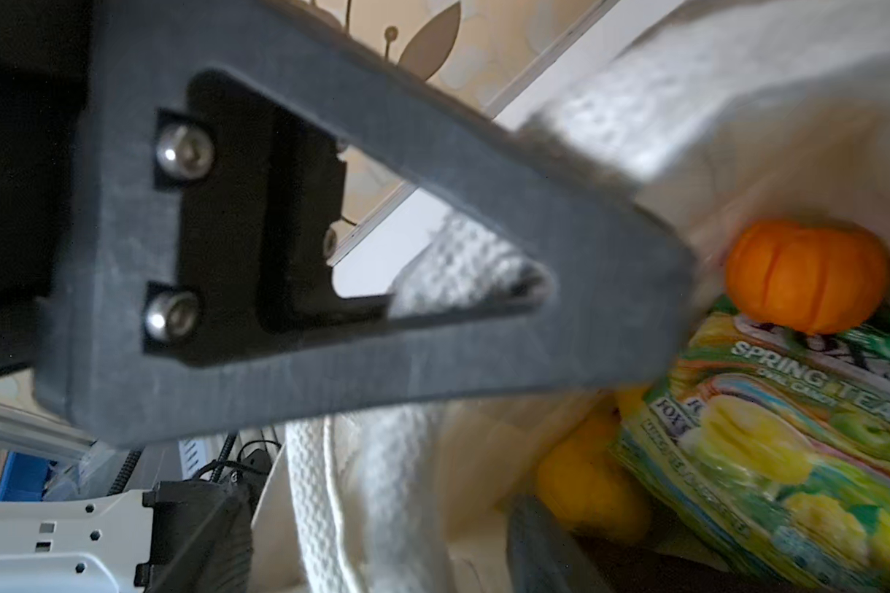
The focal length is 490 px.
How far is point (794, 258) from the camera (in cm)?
27.1
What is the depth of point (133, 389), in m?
0.069
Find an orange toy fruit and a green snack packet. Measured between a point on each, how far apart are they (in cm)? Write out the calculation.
Orange toy fruit: pixel (807, 277), depth ≈ 26.6 cm
Green snack packet: pixel (802, 441), depth ≈ 24.6 cm
Offset in the image plane ≈ 7.8 cm
Depth offset = 26.6 − 24.6 = 2.0 cm
Total distance = √(offset in the image plane² + depth offset²) = √(7.8² + 2.0²) = 8.1 cm
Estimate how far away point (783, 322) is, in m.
0.278
